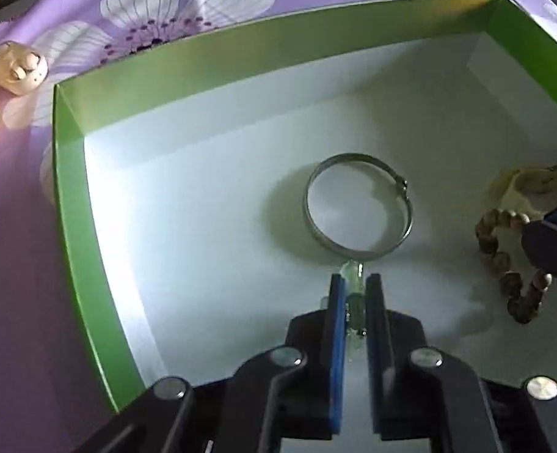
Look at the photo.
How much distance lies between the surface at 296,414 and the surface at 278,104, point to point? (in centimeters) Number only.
17.3
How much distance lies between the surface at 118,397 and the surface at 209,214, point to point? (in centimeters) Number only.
11.4
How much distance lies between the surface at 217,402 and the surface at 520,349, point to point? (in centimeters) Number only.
16.0
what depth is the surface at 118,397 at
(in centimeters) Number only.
9.0
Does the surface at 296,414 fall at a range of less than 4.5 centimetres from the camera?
no
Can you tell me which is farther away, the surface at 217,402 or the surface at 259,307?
surface at 259,307
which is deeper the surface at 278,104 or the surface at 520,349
surface at 278,104
